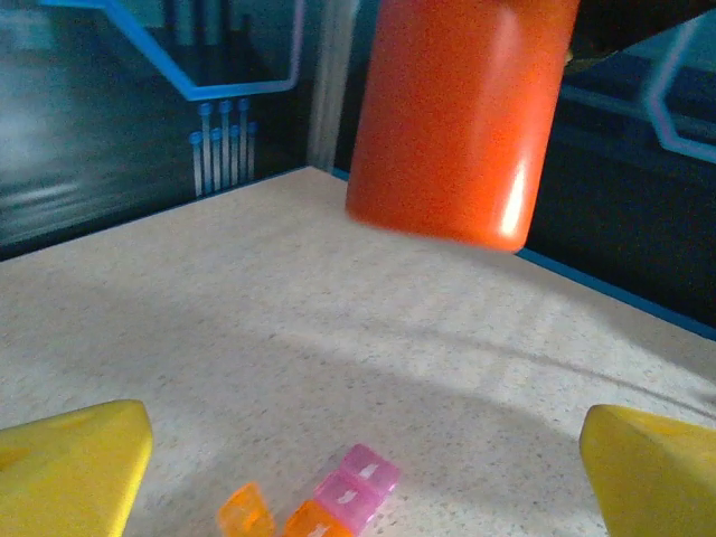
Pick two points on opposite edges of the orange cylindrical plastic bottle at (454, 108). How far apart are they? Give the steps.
Real span ≈ 4.7 cm
Opposite edges: (366, 92), (550, 127)
Apparent span = √((550 - 366)² + (127 - 92)²) = 187 px
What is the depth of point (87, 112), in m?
0.500
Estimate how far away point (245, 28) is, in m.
0.627
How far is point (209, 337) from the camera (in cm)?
42.7
